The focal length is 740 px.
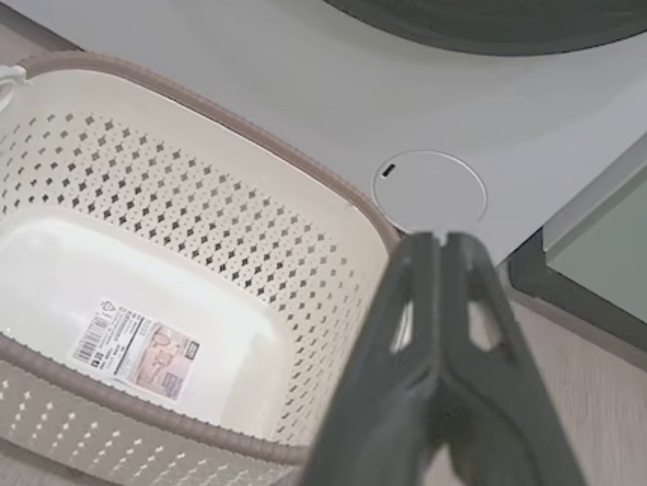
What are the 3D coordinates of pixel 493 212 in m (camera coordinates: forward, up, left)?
(0.726, 0.030, -0.169)

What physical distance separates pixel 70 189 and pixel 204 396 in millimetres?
192

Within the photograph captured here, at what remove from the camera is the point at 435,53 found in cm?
61.5

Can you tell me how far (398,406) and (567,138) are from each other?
0.605 meters

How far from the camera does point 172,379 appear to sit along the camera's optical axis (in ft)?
1.951

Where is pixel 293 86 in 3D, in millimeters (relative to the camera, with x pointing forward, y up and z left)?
(683, 143, 28)

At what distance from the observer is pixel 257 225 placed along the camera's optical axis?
0.624 metres

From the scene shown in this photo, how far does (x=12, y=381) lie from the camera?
0.438 meters

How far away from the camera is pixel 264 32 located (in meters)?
0.650

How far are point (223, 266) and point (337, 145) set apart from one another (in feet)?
0.530

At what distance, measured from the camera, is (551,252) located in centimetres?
75.9

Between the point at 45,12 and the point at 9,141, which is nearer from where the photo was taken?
the point at 9,141

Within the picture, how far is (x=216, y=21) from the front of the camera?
0.657m

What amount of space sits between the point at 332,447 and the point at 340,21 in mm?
582

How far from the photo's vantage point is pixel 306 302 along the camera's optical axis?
63.6cm

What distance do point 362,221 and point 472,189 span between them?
173 mm

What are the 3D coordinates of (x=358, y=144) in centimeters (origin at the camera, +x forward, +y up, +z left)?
(71.0, 9.5, -3.3)

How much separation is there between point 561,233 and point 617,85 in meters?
0.200

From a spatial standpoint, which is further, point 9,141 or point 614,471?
point 614,471

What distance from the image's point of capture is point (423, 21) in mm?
551
